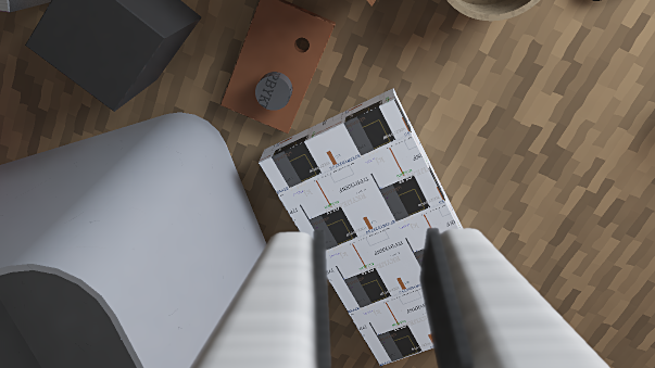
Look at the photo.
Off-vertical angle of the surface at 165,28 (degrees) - 0°
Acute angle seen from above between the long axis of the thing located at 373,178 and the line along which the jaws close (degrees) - 63°
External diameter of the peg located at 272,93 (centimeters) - 2.7 cm
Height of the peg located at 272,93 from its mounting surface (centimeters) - 1.3 cm
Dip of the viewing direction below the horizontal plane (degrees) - 65°
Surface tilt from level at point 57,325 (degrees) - 0°
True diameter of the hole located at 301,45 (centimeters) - 1.1 cm
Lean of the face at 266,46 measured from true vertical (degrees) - 90°
